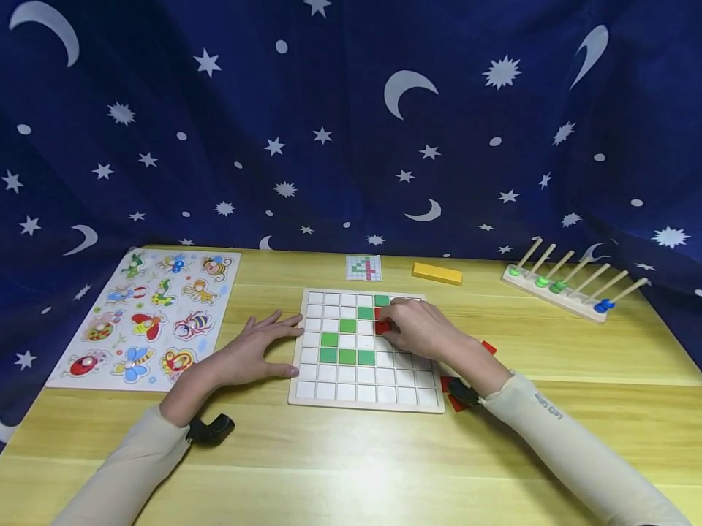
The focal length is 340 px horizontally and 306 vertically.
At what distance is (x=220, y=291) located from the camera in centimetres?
59.5

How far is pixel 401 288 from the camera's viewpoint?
63.9 cm

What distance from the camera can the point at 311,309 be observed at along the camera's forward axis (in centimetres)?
58.6

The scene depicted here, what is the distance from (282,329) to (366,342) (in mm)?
139

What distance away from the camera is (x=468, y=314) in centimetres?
62.0

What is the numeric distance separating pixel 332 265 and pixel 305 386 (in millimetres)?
269

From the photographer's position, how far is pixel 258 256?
2.193 feet

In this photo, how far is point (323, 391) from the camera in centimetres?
49.0

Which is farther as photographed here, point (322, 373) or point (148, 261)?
point (148, 261)

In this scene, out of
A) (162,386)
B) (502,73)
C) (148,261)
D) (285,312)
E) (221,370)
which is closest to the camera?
(502,73)

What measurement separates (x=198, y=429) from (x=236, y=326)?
0.176 meters

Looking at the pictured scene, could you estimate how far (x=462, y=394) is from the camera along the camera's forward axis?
45.4 cm

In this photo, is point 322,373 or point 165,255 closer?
point 322,373

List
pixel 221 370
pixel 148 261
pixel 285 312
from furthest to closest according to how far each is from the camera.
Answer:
pixel 148 261, pixel 285 312, pixel 221 370

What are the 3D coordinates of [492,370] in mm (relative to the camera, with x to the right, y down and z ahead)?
(173, 147, 422)

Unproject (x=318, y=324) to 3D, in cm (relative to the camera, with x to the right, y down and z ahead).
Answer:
(-5.6, 11.6, 56.7)

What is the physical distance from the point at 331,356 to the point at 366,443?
138 millimetres

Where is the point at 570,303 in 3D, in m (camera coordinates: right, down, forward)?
(0.397, 0.081, 0.635)

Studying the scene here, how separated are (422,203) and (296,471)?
466 millimetres

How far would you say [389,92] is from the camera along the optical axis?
40.3cm

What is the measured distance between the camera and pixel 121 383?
1.542 feet

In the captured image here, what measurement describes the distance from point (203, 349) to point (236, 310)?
0.086 metres
